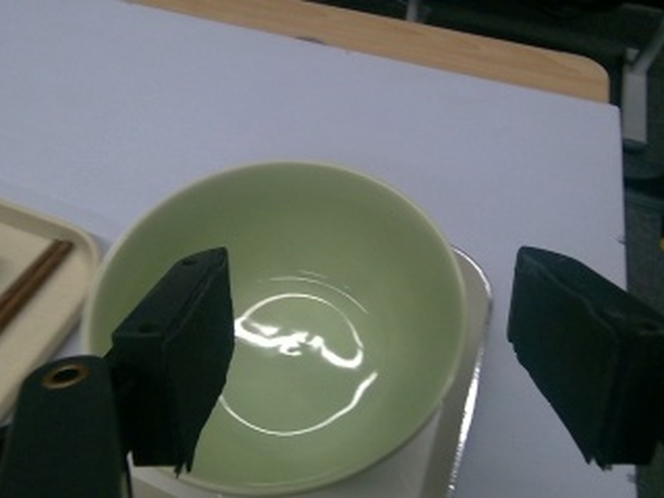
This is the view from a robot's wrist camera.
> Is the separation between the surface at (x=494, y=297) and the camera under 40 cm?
Yep
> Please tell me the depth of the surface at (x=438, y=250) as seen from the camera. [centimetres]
15.9 cm
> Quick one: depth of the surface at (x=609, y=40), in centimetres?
158.6 cm
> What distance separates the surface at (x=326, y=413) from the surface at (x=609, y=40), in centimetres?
189.3 cm
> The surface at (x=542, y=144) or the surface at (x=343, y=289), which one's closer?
The surface at (x=343, y=289)
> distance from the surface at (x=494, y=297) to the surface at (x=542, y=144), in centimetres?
12.8 cm
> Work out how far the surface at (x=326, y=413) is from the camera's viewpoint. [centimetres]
18.4 cm
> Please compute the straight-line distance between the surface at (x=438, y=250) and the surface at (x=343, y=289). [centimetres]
5.8 cm
